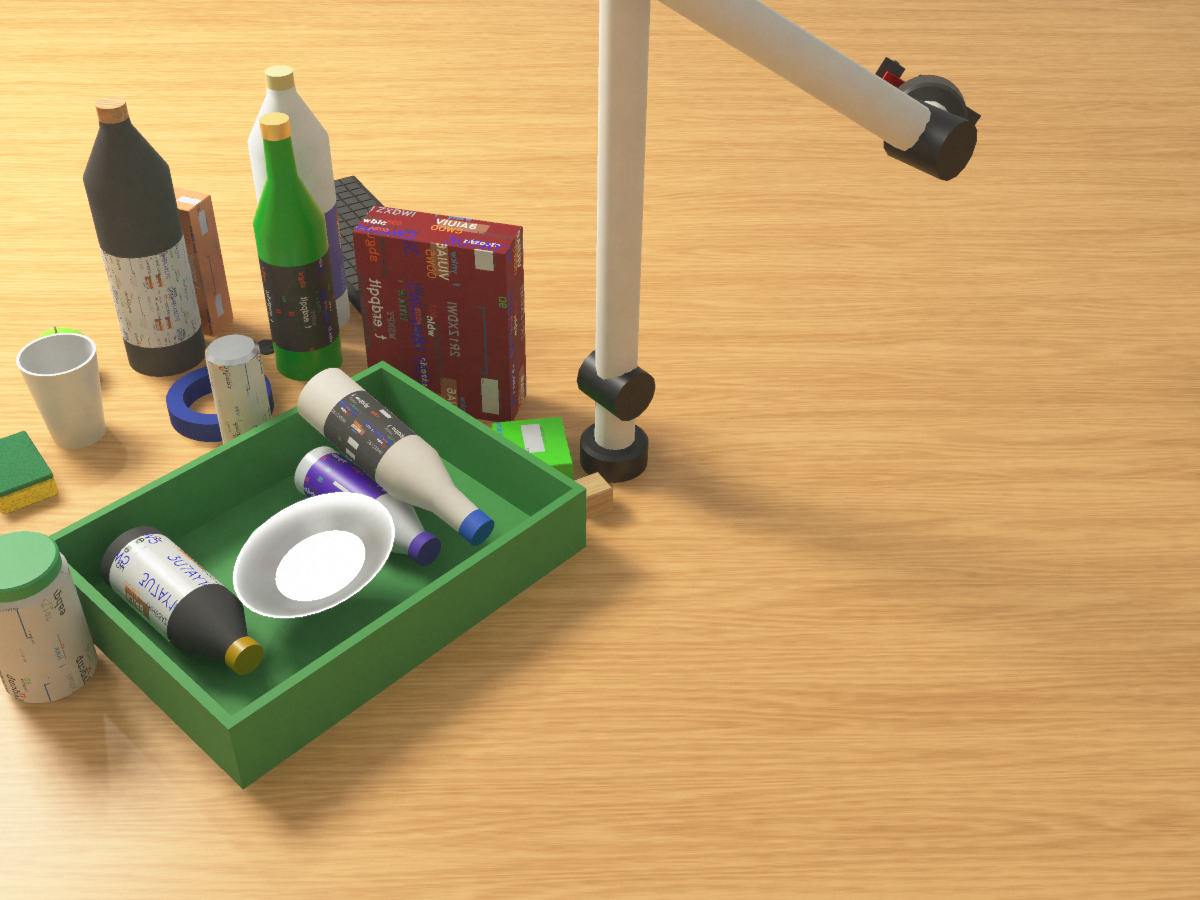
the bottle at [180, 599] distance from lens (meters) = 1.14
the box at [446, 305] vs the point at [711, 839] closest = point at [711, 839]
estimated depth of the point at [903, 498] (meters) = 1.36
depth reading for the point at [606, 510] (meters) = 1.34
